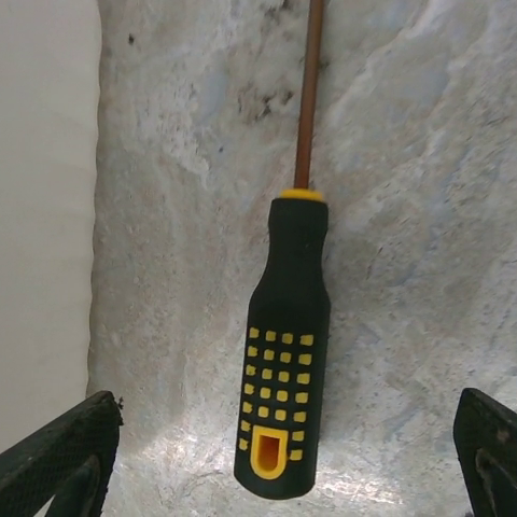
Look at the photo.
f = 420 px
If you counted objects on each side of the photo's vertical midline, which side's count, left or right, would include the bin at x=27, y=215?
left
Moving the bin at x=27, y=215 the greatest distance sideways to touch a side border, which border, left or right, would it touch?
right
